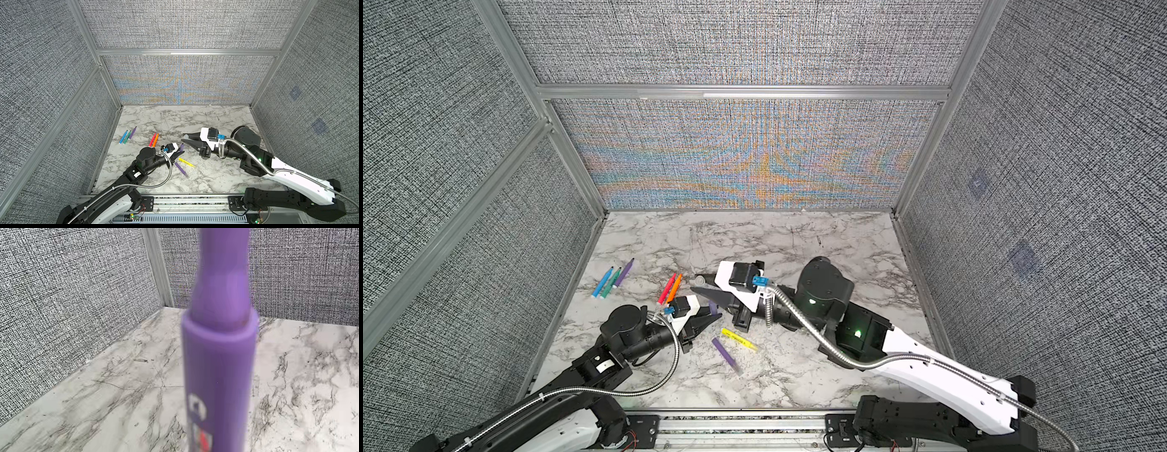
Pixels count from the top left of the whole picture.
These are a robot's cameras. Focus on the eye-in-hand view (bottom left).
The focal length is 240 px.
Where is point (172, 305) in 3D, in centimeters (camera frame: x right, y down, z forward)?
(-1.8, -12.6, 95.6)

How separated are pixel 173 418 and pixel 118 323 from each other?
17.82 inches

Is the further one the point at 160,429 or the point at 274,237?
the point at 274,237

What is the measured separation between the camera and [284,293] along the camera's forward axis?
689mm

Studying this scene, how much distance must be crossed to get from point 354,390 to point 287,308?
1.162 feet

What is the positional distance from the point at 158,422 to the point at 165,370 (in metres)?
0.146

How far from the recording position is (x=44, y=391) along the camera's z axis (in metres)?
0.611

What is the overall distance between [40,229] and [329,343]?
731 millimetres

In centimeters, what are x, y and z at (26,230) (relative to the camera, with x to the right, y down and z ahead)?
(-33.9, -23.1, 59.3)

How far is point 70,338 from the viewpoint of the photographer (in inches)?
27.19

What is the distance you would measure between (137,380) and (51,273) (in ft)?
1.116

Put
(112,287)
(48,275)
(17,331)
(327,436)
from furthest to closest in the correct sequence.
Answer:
1. (112,287)
2. (48,275)
3. (17,331)
4. (327,436)

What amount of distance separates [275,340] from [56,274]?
1.893ft

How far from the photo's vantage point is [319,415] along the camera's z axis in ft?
1.231

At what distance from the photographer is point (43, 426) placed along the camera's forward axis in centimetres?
50.1

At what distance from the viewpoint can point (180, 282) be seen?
2.921 ft

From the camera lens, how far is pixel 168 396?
0.490 metres

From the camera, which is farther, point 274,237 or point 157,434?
point 274,237

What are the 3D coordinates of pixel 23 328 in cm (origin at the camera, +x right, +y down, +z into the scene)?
(-35.7, -2.5, 60.7)

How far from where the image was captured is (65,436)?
46.5 cm

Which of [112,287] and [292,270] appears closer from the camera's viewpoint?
[292,270]

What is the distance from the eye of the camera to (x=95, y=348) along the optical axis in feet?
2.376

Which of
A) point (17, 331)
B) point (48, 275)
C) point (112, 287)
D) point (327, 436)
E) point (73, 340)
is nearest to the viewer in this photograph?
point (327, 436)
